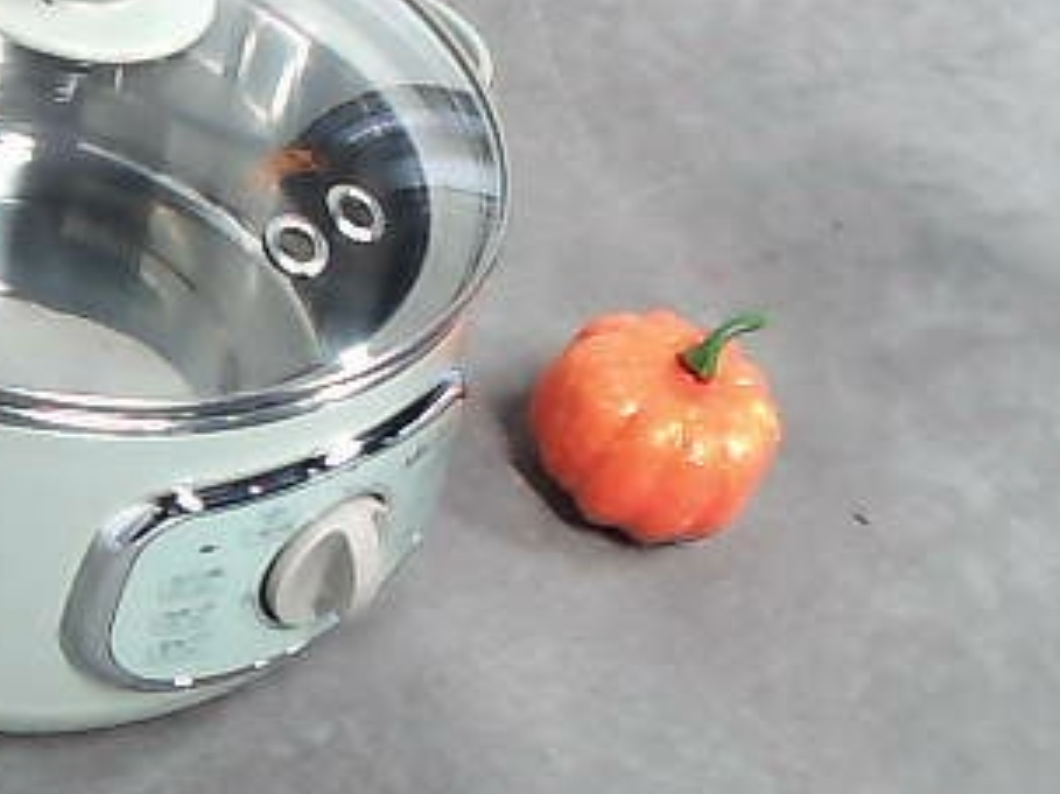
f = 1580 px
Checking: how far is the pot @ (8, 204) from the orange pumpkin @ (652, 414)? No need to be exact.
218 millimeters.
Teleop here, how wide is the knob @ (327, 571) so I can set the jaws? No need to be exact.
34 millimeters.
Quick one: is the orange pumpkin @ (652, 414) under 40 millimeters wide?
Nope.
Compare the depth of the knob @ (327, 571) and the pot @ (8, 204); which is closer to the camera?
The knob.
Can you tell how far the stem @ (708, 351) is from the camera? No need to be exact.
528 millimeters.
What's the range from the camera to the orange pumpkin @ (652, 414)? No need to be exact.
515 millimeters.
